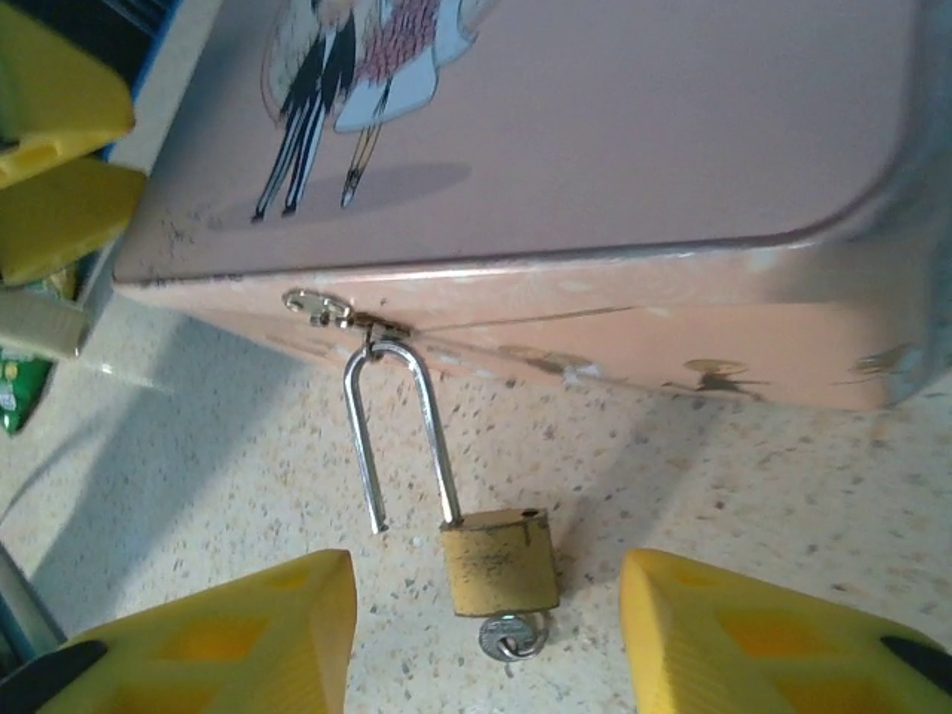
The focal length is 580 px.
<question>In a right-to-left scan of the image, is the little hasp at (330, 311) met after or before the midpoint?</question>
<answer>After</answer>
<question>If you traced a finger across the picture starting from its right side, would it hit the key at (513, 638) after the little hasp at (330, 311)?</question>
<answer>No</answer>
<question>Sliding the pink tin at (670, 134) straight sideways out of the frame, which way is the longer trip, right or left?</question>
<answer>Left</answer>
